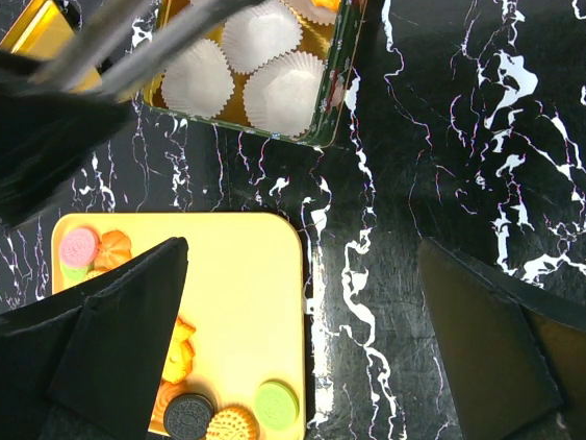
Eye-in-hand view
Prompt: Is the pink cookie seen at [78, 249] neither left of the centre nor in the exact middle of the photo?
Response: no

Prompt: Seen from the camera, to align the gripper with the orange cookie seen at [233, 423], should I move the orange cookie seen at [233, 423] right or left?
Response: right

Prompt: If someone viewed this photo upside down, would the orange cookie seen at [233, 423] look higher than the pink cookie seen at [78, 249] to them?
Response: yes

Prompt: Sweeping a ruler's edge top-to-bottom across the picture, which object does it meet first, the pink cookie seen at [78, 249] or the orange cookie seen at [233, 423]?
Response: the pink cookie

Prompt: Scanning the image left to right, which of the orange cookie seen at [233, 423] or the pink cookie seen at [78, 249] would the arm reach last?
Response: the orange cookie

